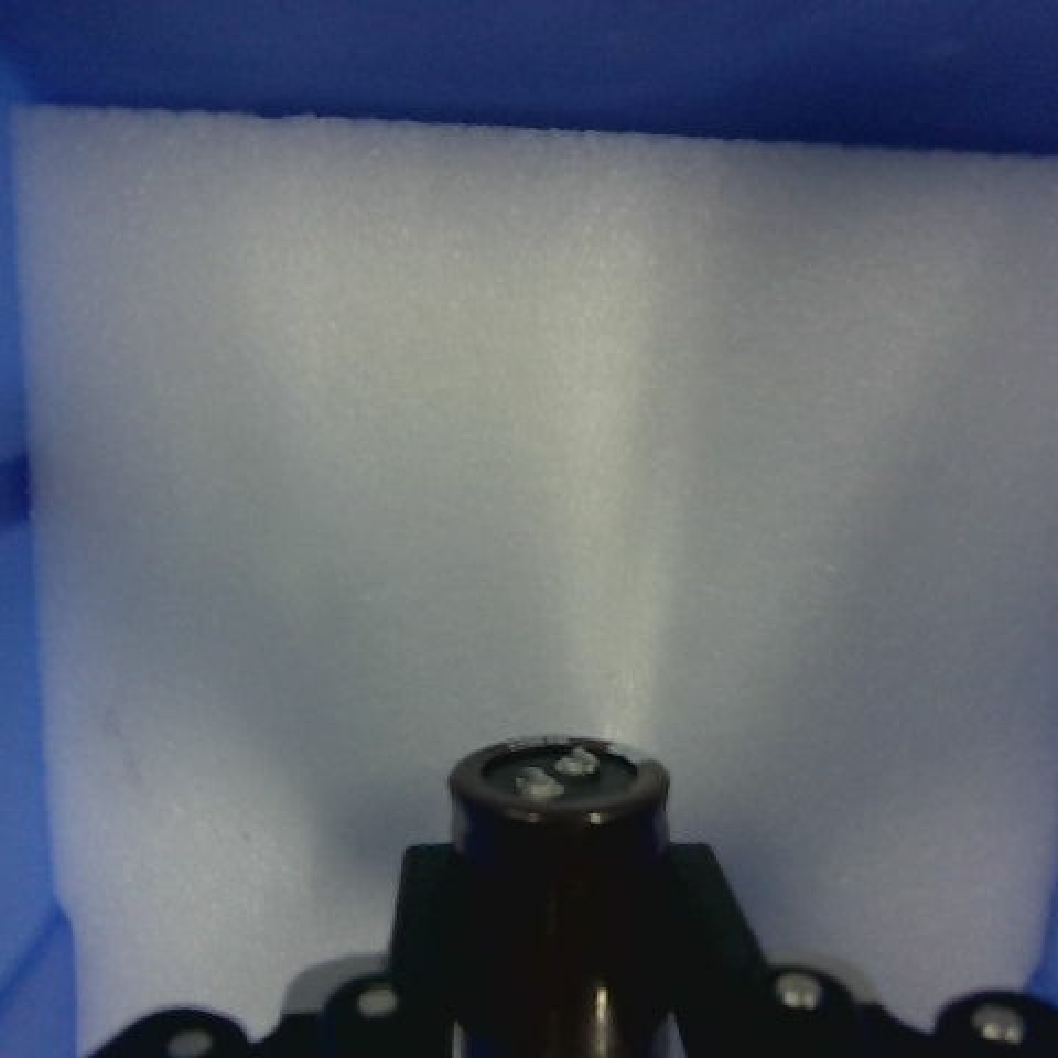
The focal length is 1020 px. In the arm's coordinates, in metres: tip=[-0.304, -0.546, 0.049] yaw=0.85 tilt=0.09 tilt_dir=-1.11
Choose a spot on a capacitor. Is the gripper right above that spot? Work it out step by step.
Capacitor: pixel (558, 838)
Spot straight below the gripper: (553, 823)
Error right in the image ≈ 0.000 m
Error up in the image ≈ 0.026 m
Image right, in the arm's axes = (cos(yaw), sin(yaw)) = (cos(0.85), sin(0.85)) = (0.660, 0.751)
Image up, in the arm's axes = (-sin(yaw), cos(yaw)) = (-0.751, 0.660)
Move = error right × image right + error up × image up = 0.000 × (0.660, 0.751) + 0.026 × (-0.751, 0.660) = (-0.020, 0.017) m
Goal = tip + move = (-0.304, -0.546) + (-0.020, 0.017) = (-0.324, -0.529) m
Length of the move = √((-0.020)² + 0.017²) = 0.026 m
Lined up (within 0.02 m)? 0.026 ≥ 0.02, so no
